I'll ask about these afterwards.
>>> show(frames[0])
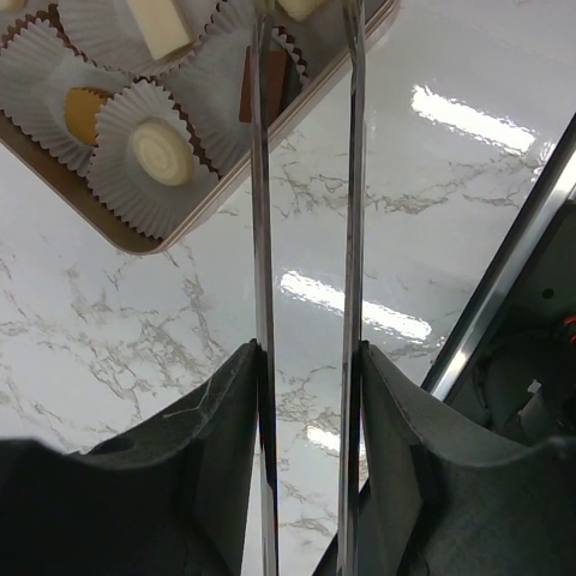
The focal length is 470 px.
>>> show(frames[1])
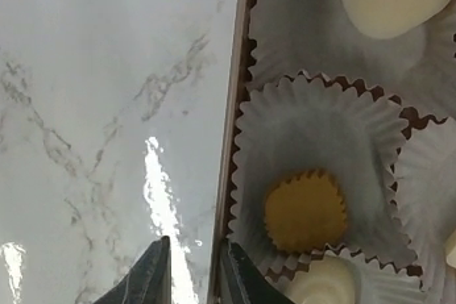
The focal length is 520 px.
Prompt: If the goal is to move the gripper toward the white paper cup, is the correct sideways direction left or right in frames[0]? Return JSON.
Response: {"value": "left"}

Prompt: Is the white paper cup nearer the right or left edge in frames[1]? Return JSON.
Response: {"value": "right"}

